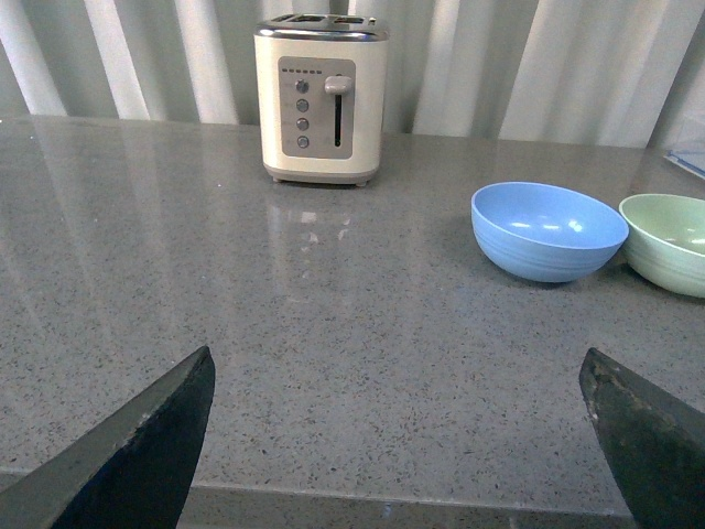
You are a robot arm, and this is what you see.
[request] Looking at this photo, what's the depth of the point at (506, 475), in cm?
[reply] 23.6cm
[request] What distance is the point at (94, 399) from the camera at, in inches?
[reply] 10.6in
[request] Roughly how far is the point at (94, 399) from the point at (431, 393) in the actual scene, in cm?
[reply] 21.1cm
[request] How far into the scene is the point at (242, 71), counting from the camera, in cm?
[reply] 77.2cm
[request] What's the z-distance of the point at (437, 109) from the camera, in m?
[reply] 0.775m
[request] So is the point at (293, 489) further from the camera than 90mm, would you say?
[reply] yes
